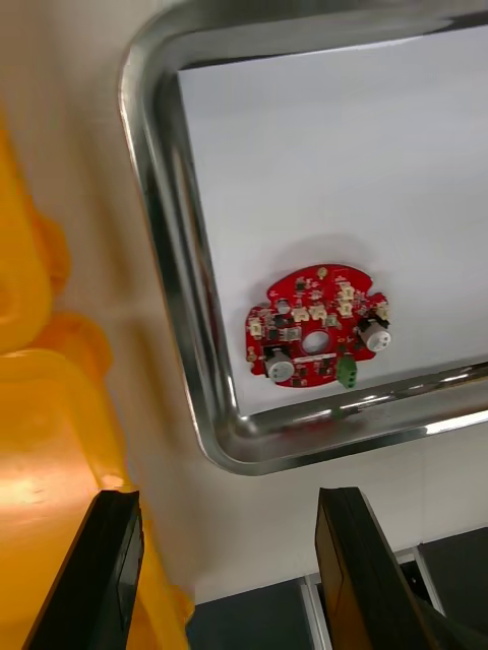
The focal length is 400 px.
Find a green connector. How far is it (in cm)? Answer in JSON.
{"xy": [346, 371], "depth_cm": 25.7}
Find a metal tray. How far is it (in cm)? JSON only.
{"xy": [151, 107], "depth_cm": 18.3}
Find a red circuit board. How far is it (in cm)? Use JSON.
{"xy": [336, 301], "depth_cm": 23.9}
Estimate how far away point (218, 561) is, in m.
0.33
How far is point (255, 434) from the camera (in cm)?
27.0
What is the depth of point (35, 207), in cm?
21.3
